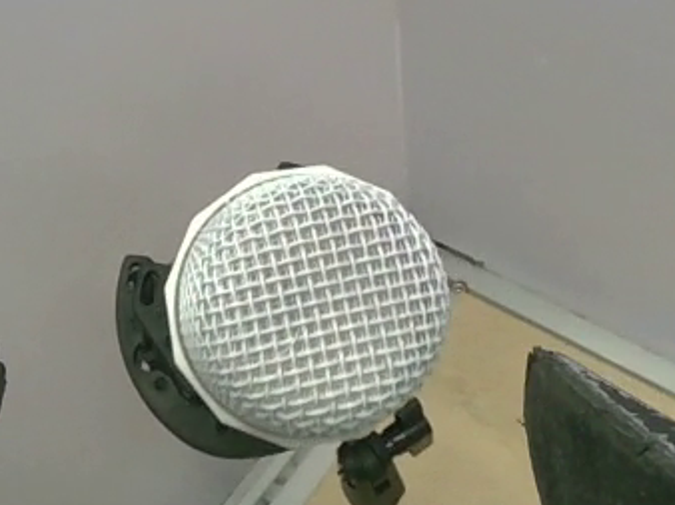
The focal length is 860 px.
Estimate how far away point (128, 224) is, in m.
0.417
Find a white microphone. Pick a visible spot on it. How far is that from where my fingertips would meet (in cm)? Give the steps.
Where the fingertips would meet: pixel (264, 364), depth ≈ 14.8 cm
White microphone: pixel (306, 294), depth ≈ 13.0 cm
Ahead = object depth - fingertip depth = 13.0 - 14.8 = -1.8 cm
Right of the fingertips ≈ 0.7 cm
Down from the fingertips ≈ -1.4 cm
Straight-line distance = √(ahead² + right² + down²) = √((-1.8)² + 0.7² + (-1.4)²) = 2.4 cm
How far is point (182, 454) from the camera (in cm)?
54.1
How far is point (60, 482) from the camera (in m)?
0.456
